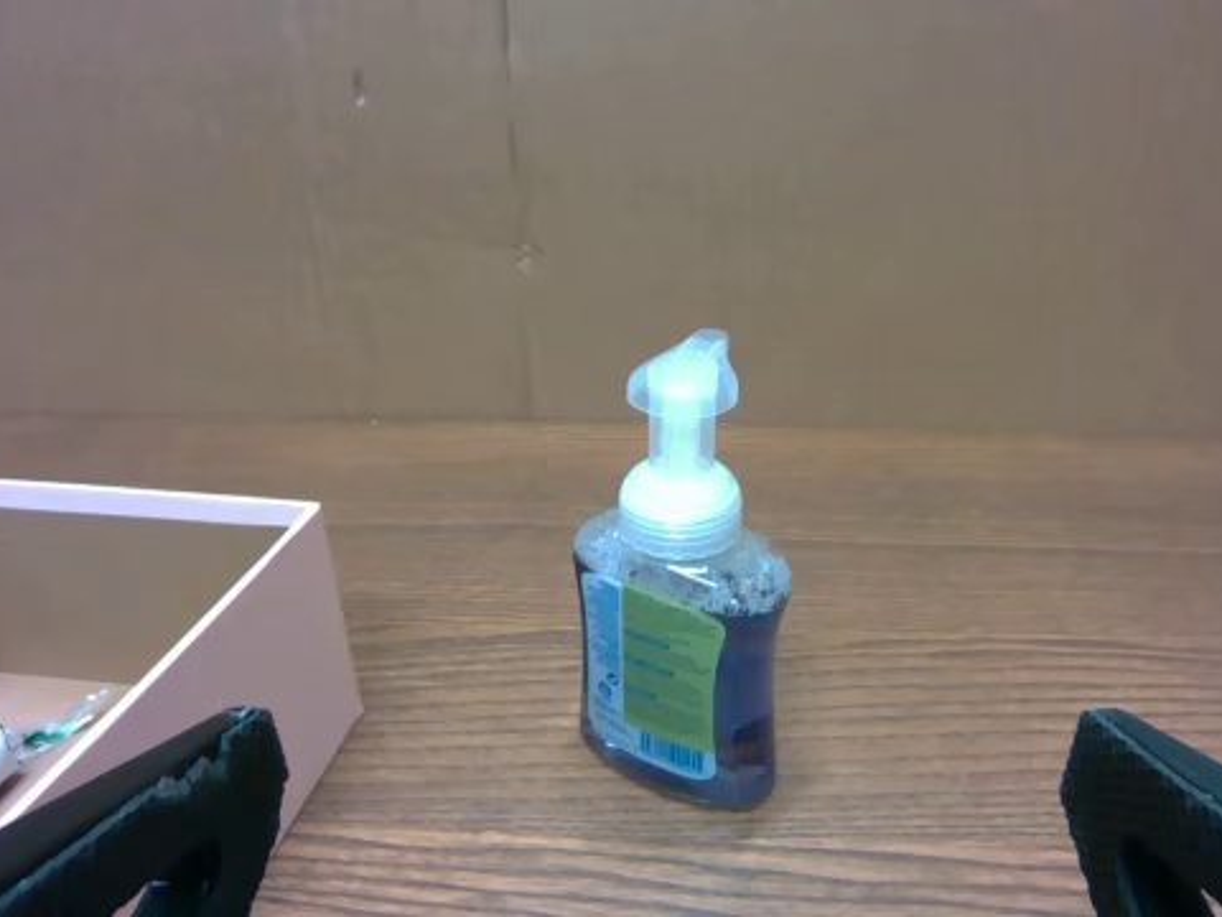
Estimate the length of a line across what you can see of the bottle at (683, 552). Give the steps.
Real size ~ 17.0 cm
Endpoints: (683, 342), (683, 798)
Apparent size = 798 - 342 = 456 px
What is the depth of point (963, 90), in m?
0.527
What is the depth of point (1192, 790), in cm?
7.3
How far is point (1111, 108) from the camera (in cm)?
52.9
